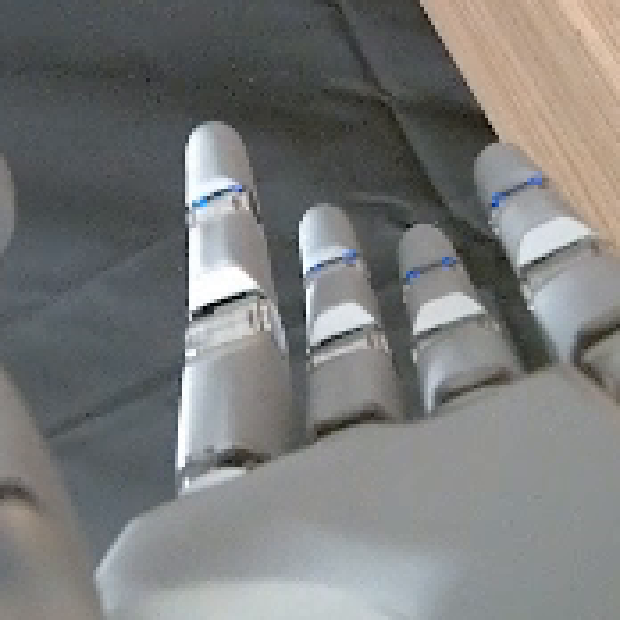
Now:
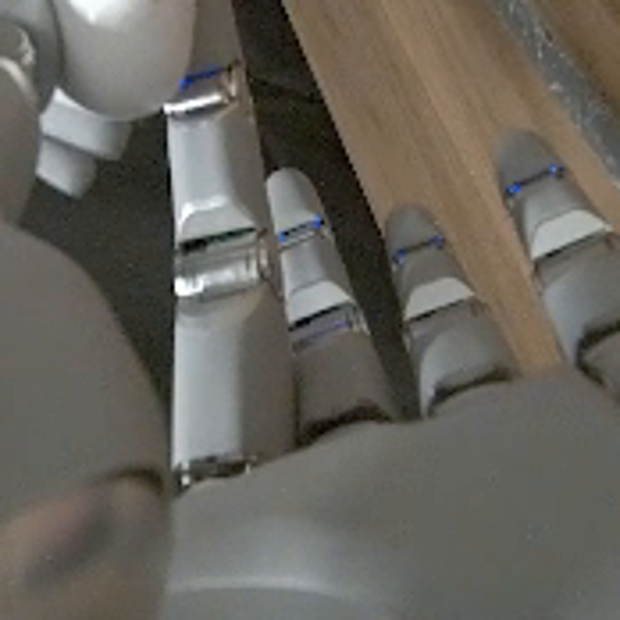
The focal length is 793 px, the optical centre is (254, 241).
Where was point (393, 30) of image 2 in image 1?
out of view
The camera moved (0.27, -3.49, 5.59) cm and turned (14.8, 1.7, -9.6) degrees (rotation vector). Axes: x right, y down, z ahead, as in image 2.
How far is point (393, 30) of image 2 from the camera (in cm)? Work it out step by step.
Same point in image 1: out of view, so can't triangulate
Estimated depth ≈ 43.7 cm
